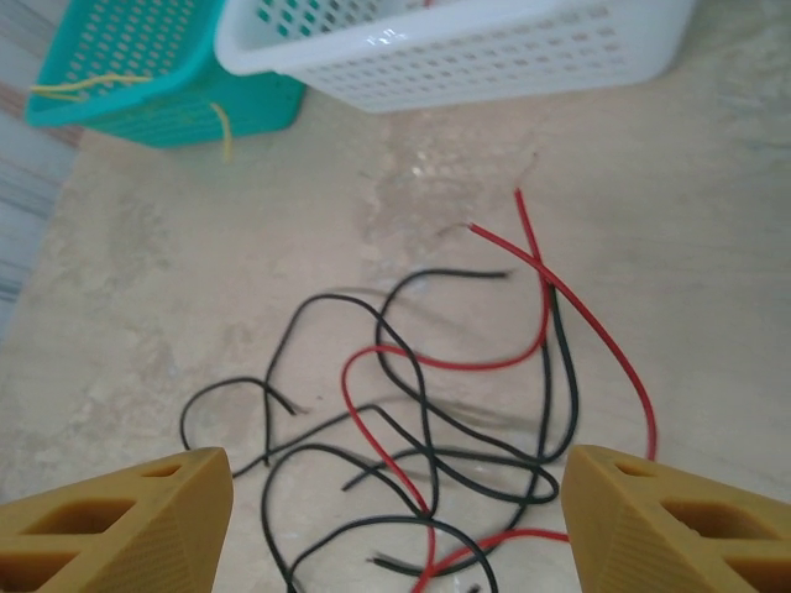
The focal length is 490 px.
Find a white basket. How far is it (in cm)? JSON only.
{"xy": [471, 48], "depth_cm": 22.3}
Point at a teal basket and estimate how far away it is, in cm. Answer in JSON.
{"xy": [157, 40], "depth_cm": 49.5}
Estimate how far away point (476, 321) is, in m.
0.26
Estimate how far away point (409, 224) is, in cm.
30.4
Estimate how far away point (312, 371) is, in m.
0.31
